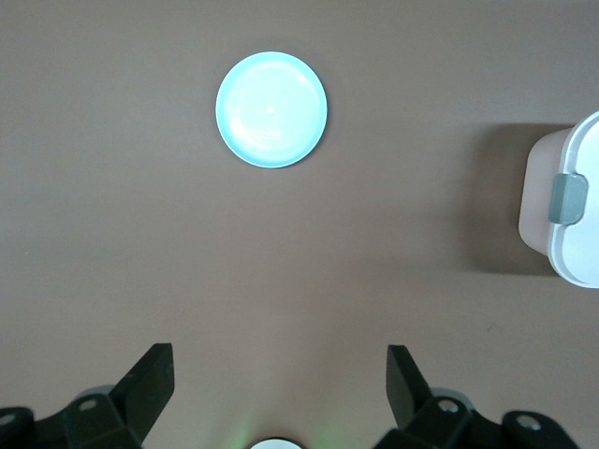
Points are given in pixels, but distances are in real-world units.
Question: Please estimate how far point column 26, row 277 lies from point column 192, row 219. Tell me briefly.
Answer: 35.5 cm or so.

Question: Find the depth of point column 545, row 342. Tell me briefly.
Answer: Close to 65.7 cm.

Question: How far is point column 118, row 42 to point column 545, row 342? Tell me briefly.
Answer: About 92.1 cm.

Question: Quick one: point column 118, row 42 or point column 173, row 427, which is farther out from the camera? Tell me briefly.
Answer: Point column 173, row 427 is the more distant one.

Question: Estimate depth: point column 26, row 277. Tell me briefly.
Answer: Approximately 69.6 cm.

